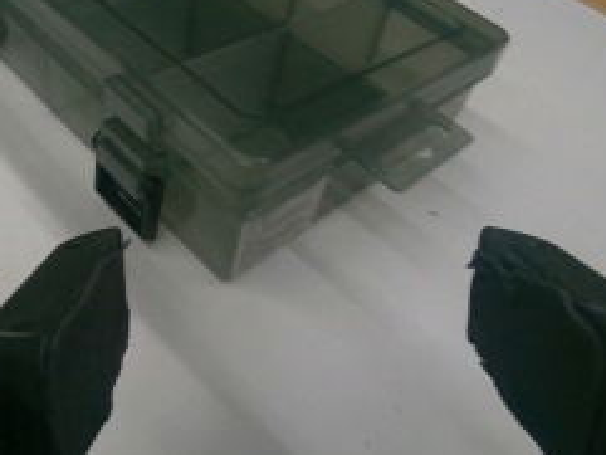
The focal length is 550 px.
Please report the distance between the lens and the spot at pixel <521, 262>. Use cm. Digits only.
8.7
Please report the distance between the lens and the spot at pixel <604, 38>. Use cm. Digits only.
32.8
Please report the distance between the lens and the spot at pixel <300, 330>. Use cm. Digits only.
16.0
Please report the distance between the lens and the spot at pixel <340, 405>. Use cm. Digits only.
14.8
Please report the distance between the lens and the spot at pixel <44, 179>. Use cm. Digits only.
17.3
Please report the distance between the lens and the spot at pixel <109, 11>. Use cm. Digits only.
15.5
